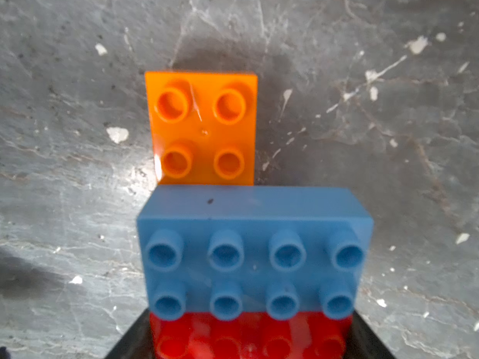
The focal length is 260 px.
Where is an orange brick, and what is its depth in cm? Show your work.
Location: (202, 105)
Edge pixels: (150, 127), (255, 129)
Span in pixels = √((255 − 150)² + (129 − 127)²) = 105 px
Real span ≈ 3.0 cm
Distance from the camera = focal length × real span / span in pixels = 260 × 3.0 / 105 = 7.4 cm
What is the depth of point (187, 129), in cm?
7.6
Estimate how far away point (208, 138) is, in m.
0.077
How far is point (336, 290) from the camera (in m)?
0.074
